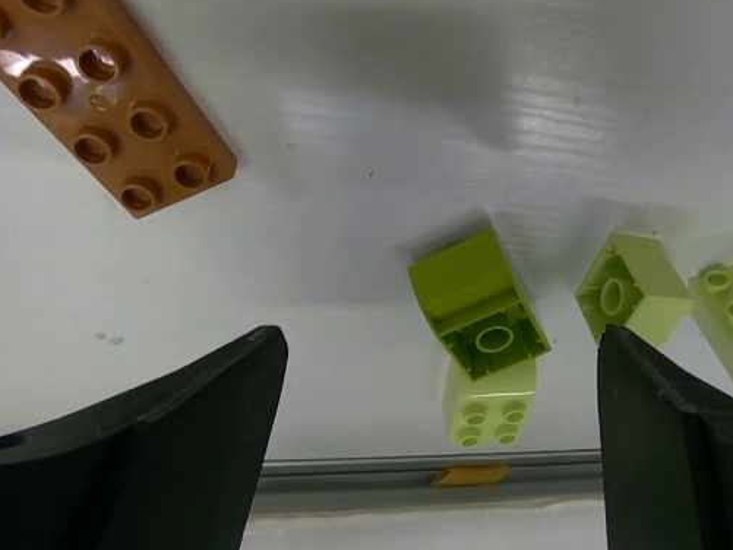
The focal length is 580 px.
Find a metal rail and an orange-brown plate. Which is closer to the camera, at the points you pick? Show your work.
Metal rail: at (414, 470), depth ≈ 29.9 cm
Orange-brown plate: at (98, 68), depth ≈ 12.9 cm
Comparison: 12.9 < 29.9
Closer to the camera: orange-brown plate
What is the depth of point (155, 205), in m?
0.15
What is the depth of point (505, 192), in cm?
18.1
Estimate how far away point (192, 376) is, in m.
0.11
